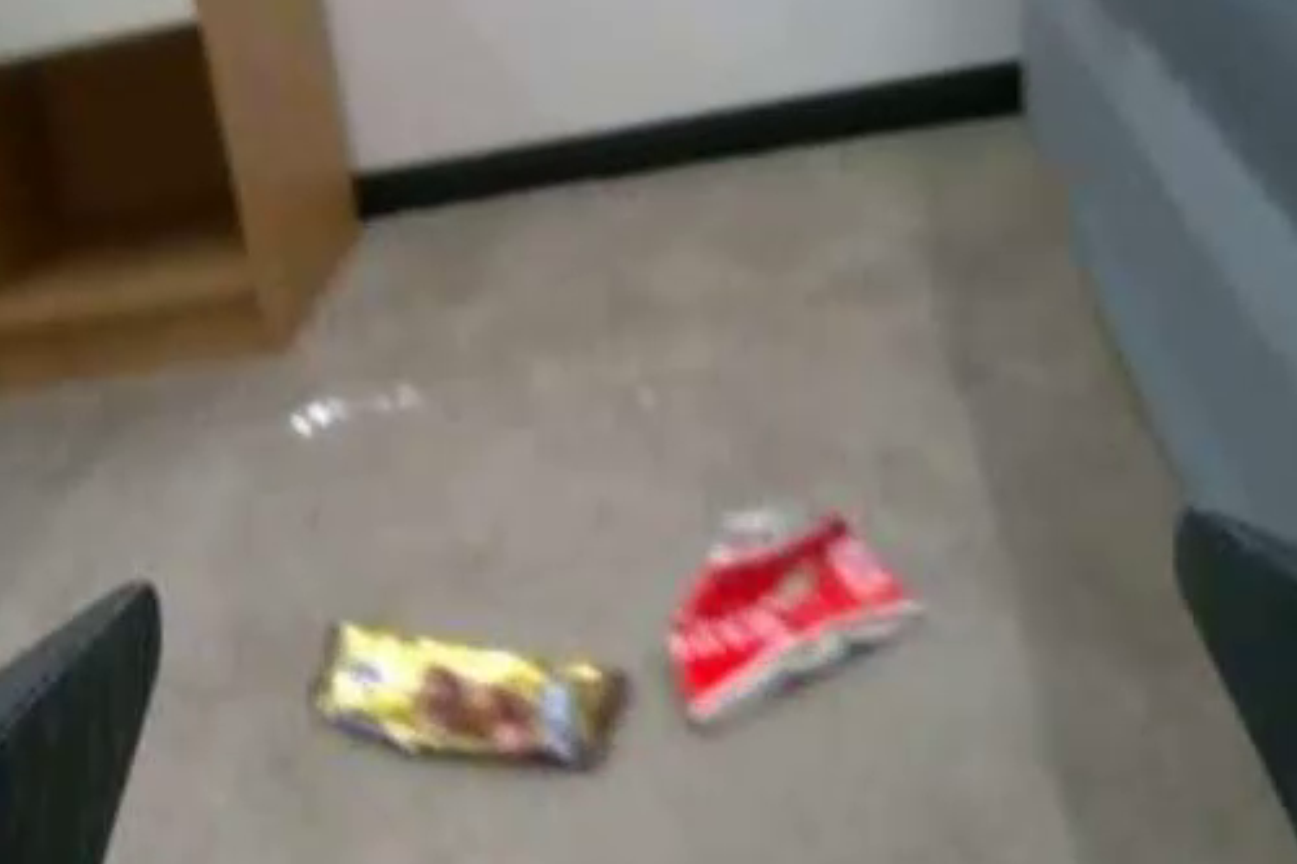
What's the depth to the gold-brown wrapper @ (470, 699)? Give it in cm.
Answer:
81.6
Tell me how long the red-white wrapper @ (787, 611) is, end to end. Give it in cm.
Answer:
15.1
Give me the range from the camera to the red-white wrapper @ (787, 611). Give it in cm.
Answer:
80.7
